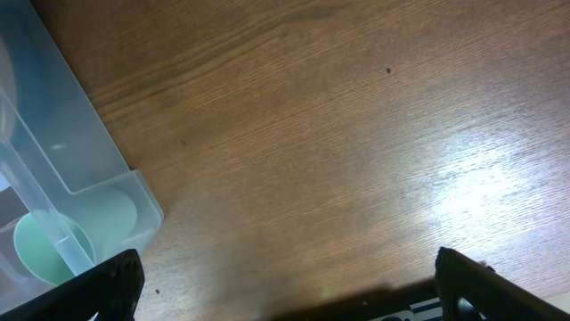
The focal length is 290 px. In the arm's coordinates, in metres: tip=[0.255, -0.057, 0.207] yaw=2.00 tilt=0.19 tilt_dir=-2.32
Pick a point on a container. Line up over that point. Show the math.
Container: at (69, 160)
Spot straight below the gripper: (298, 141)
Gap right in the image ≈ -0.263 m
Gap up in the image ≈ -0.026 m
Image right, in the arm's axes = (cos(yaw), sin(yaw)) = (cos(2.00), sin(2.00)) = (-0.416, 0.909)
Image up, in the arm's axes = (-sin(yaw), cos(yaw)) = (-0.909, -0.416)
Move = gap right · image right + gap up · image up = -0.263 · (-0.416, 0.909) + (-0.026) · (-0.909, -0.416) = (0.133, -0.228) m
Target = tip + move = (0.255, -0.057) + (0.133, -0.228) = (0.388, -0.285) m
Distance to move = √(0.133² + (-0.228)²) = 0.264 m
Lined up before the move (within 0.02 m)? 0.264 ≥ 0.02, so no
